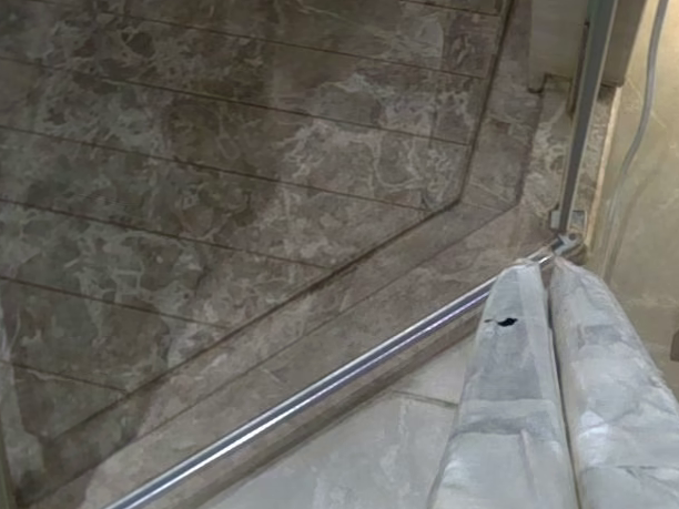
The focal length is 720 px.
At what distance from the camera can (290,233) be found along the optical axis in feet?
1.843

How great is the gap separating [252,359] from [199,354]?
0.122ft

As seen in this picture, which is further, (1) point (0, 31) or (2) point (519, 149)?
(1) point (0, 31)

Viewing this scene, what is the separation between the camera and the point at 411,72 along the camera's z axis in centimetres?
59.5

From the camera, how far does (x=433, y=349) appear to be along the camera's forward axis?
52.4cm

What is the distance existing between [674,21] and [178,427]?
1.617 ft

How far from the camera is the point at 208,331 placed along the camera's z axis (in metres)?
0.545

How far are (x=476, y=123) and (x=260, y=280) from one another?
20.2 cm

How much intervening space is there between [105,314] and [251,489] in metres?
0.162

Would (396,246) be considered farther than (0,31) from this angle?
No

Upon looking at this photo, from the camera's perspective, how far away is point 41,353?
559mm

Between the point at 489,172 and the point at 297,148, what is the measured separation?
0.481 feet

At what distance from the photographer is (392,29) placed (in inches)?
24.05

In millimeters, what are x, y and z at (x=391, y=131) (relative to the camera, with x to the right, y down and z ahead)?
(41, -94, 580)

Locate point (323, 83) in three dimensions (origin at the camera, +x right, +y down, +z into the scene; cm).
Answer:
(-1.0, -13.3, 60.3)

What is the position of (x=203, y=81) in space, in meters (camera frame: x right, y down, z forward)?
(-0.101, -0.133, 0.616)

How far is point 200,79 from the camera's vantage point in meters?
0.617

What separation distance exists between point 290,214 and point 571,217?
0.679 feet

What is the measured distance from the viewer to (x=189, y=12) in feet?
2.101

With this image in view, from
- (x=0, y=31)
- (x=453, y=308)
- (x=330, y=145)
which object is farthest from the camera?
(x=0, y=31)

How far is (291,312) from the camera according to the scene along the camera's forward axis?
1.774 ft

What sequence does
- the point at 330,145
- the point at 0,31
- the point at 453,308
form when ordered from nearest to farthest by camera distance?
the point at 453,308 < the point at 330,145 < the point at 0,31

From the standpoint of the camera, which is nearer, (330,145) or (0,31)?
(330,145)
